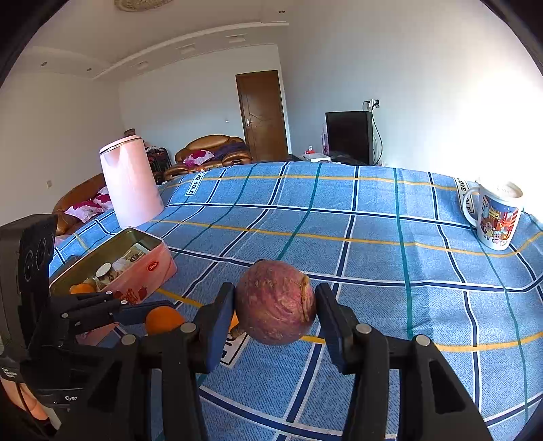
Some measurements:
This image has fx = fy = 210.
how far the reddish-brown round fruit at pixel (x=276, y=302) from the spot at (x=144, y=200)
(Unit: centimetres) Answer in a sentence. The real-world distance between the reddish-brown round fruit at pixel (x=276, y=302) and the spot at (x=144, y=200) is approximately 47.4 cm.
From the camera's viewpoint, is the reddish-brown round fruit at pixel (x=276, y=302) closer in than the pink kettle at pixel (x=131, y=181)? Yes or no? yes
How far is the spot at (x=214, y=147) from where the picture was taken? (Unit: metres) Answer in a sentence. The depth of the spot at (x=214, y=147) is 3.465 m.
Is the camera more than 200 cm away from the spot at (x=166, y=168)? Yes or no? yes
